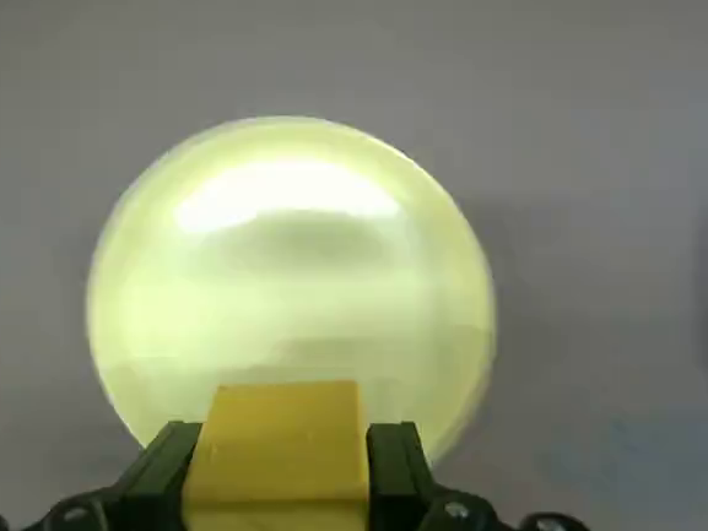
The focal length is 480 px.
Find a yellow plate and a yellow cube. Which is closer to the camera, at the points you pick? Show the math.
Yellow plate: pixel (291, 274), depth ≈ 23.2 cm
Yellow cube: pixel (281, 459), depth ≈ 12.1 cm
Depths: 12.1 < 23.2
Closer: yellow cube
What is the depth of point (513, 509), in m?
0.254
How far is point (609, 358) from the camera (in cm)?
24.3
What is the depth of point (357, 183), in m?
0.224
